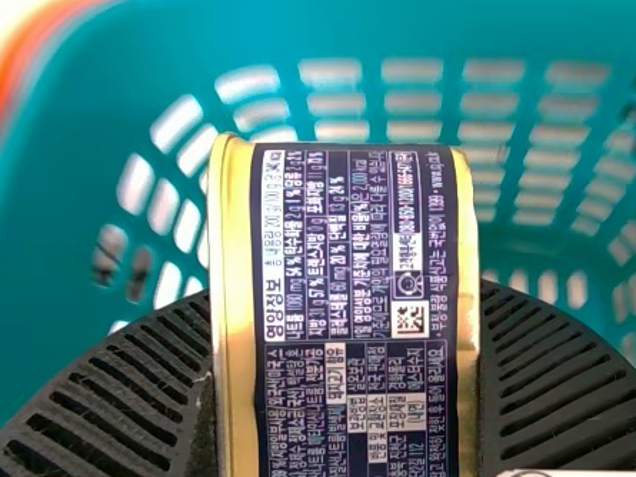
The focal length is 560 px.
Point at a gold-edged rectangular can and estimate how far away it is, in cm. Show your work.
Position in the image: (297, 212)
Edges: (214, 371), (477, 363)
Apparent size = sqrt((477 - 214)^2 + (371 - 363)^2) = 263 px
Actual size: about 4.9 cm
Depth = focal length * actual size / apparent size = 560 * 4.9 / 263 = 10.4 cm
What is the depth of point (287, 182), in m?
0.103
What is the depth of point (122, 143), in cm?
19.7
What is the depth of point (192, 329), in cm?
11.2
